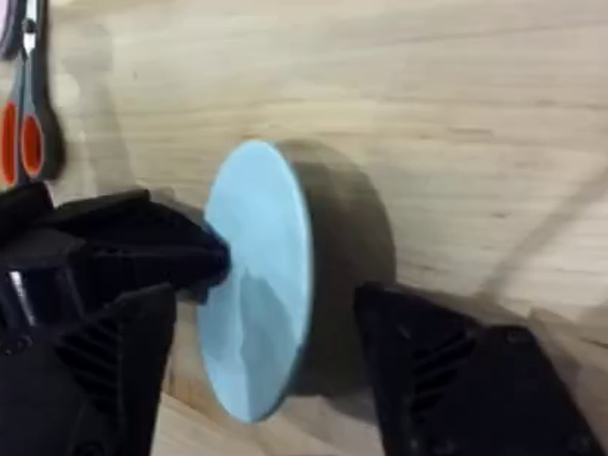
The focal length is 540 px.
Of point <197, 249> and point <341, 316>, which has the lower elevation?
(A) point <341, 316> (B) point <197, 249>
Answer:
A
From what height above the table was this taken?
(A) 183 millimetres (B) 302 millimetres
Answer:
A
